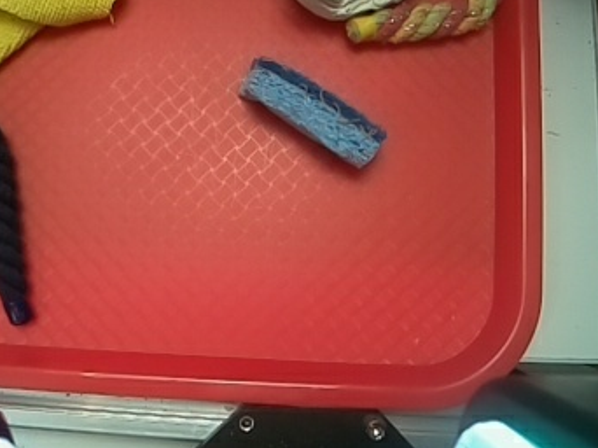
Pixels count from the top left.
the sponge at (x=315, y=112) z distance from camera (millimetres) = 270
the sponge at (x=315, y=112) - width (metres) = 0.023
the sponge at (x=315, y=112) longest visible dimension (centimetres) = 7.2
